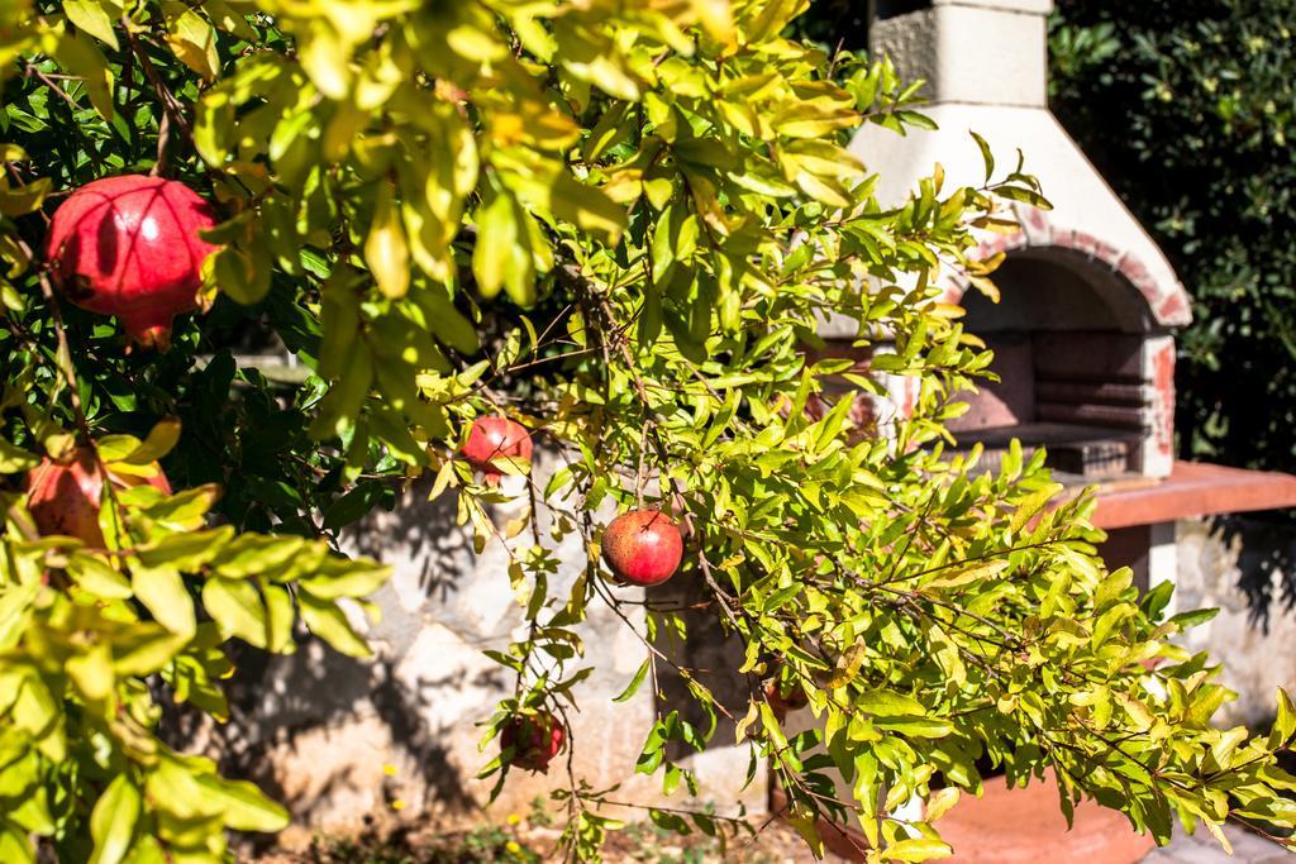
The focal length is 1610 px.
Edge to edge, the ripe pomegranate at (130, 252) spans 3.5 inches.
Edge to edge, the green leaf at (387, 247) spans 0.8 inches.
Measured along its longest side, the green leaf at (387, 247) is about 2.2 inches.
The actual distance between the green leaf at (387, 247) and the ripe pomegranate at (130, 252) is close to 6.8 inches.
In this image, the depth of the ripe pomegranate at (130, 252) is roughly 33.6 inches.
